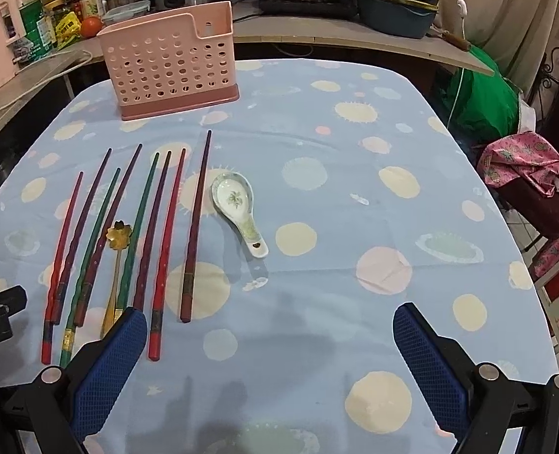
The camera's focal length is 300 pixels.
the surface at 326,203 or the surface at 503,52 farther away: surface at 503,52
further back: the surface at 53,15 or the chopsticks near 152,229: surface at 53,15
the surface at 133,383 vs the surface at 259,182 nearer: surface at 133,383
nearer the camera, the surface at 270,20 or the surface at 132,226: surface at 132,226
